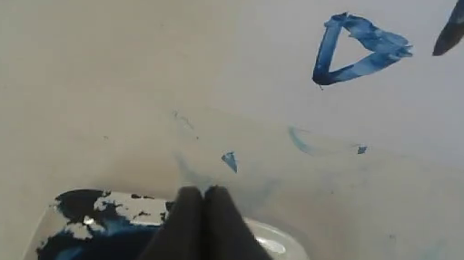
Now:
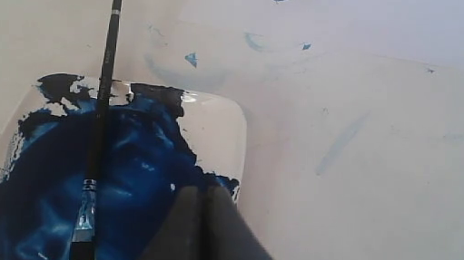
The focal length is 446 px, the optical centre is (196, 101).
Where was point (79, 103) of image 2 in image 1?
[105, 223]
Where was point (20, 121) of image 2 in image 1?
[38, 250]
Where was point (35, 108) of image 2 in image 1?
[55, 231]
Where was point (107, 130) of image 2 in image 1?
hidden
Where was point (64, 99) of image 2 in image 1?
[87, 218]
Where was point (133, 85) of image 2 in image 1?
[168, 204]
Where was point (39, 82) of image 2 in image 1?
[57, 201]
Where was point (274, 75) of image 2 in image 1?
[329, 188]
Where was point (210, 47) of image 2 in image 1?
[249, 145]
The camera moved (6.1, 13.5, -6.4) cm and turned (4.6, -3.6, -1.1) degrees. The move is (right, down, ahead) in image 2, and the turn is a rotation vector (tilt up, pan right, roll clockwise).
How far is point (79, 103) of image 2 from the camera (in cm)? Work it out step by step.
In image 1: (105, 223)
Lens distortion: small
Without the rotation = (105, 223) rotated by (-4.6, 3.6, 1.1) degrees = (129, 259)
Disparity in y = 259 - 103 = 156 px
Pixels from centre = 259 - 101 = 158 px
Depth = (focal length × move down - pixels from centre × move ahead) / disparity = (446 × 13.5 - 158 × (-6.4)) / 156 = (6021 - (-1011.2)) / 156 = 7032.2 / 156 = 45.1 cm
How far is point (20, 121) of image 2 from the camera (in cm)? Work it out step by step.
In image 1: (38, 250)
Lens distortion: small
Without the rotation = (38, 250) rotated by (-4.6, 3.6, 1.1) degrees = (61, 285)
Disparity in y = 285 - 121 = 164 px
Pixels from centre = 285 - 101 = 184 px
Depth = (focal length × move down - pixels from centre × move ahead) / disparity = (446 × 13.5 - 184 × (-6.4)) / 164 = (6021 - (-1177.6)) / 164 = 7198.6 / 164 = 43.9 cm
